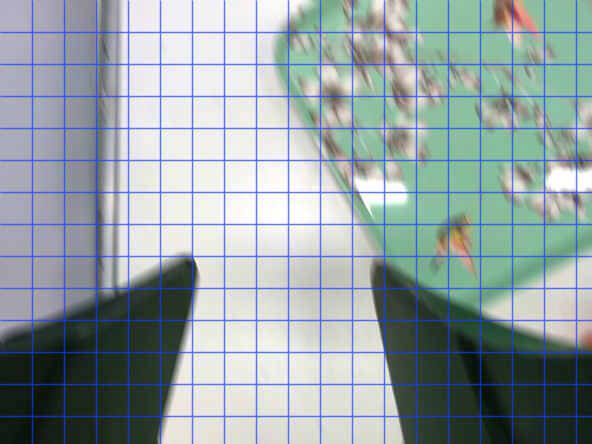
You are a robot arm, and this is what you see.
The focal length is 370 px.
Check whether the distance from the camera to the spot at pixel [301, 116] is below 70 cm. Yes.
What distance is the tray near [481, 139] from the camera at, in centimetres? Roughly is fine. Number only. 32
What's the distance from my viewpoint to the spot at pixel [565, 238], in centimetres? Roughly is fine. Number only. 32
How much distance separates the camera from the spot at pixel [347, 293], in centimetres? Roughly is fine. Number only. 34
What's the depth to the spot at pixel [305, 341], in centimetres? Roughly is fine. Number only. 34
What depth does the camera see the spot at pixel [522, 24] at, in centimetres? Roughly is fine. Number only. 32
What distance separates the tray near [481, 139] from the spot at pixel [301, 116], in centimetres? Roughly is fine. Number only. 16
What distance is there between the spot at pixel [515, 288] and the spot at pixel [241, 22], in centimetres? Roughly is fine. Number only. 35
